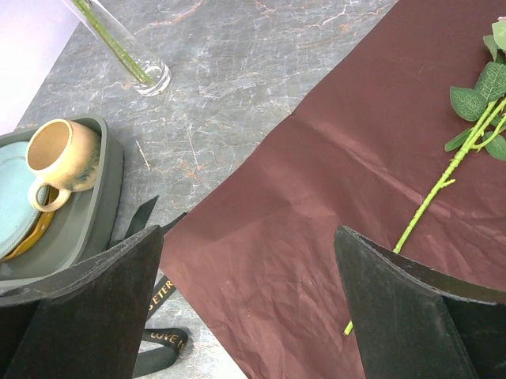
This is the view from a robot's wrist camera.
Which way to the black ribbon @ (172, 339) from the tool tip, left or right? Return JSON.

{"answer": "left"}

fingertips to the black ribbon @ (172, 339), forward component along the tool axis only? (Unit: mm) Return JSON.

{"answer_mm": 15}

